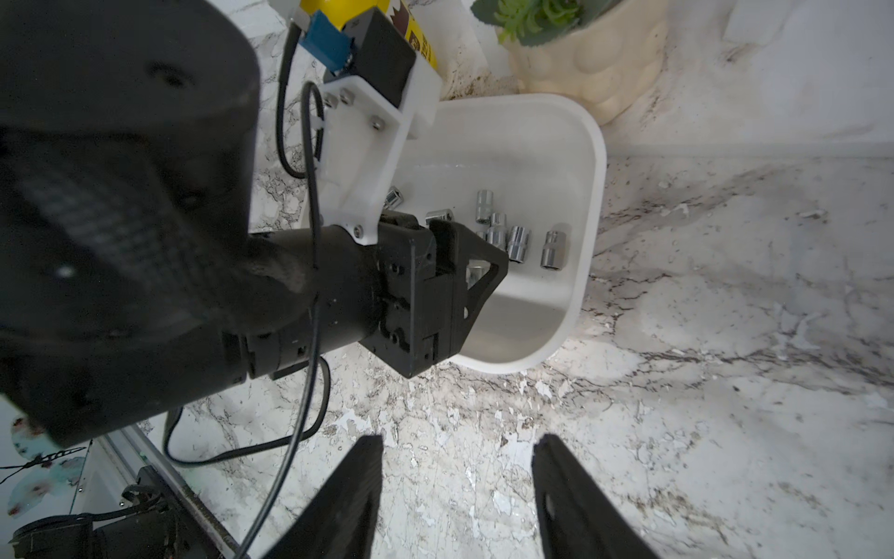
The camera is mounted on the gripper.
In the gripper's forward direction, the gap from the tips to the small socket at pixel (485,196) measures 20.0 cm.
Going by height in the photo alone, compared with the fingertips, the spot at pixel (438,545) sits lower.
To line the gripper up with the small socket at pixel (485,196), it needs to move 2.9 cm to the right.
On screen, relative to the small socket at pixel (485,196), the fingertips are lower.
